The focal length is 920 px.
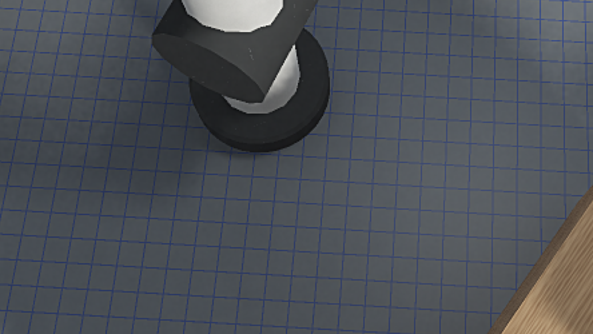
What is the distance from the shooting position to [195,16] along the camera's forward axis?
0.685 m

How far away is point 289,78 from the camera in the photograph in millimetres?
821

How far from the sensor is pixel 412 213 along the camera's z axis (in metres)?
0.857

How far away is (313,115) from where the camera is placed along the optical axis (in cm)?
85.7

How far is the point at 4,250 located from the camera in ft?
2.875

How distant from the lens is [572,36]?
2.938 ft
